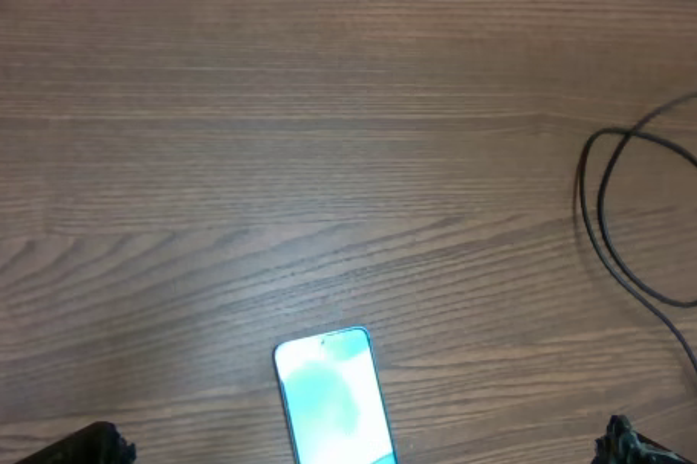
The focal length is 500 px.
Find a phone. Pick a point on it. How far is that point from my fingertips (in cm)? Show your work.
Where the fingertips would meet: at (363, 451), depth ≈ 9.5 cm
Phone: at (324, 364), depth ≈ 38.0 cm
Ahead = object depth - fingertip depth = 38.0 - 9.5 = 28.5 cm
Right of the fingertips ≈ -3.2 cm
Down from the fingertips ≈ 3.4 cm
Distance = √(ahead² + right² + down²) = √(28.5² + (-3.2)² + 3.4²) = 28.9 cm
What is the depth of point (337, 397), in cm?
37.9
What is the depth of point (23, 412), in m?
0.323
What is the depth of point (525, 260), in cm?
46.2
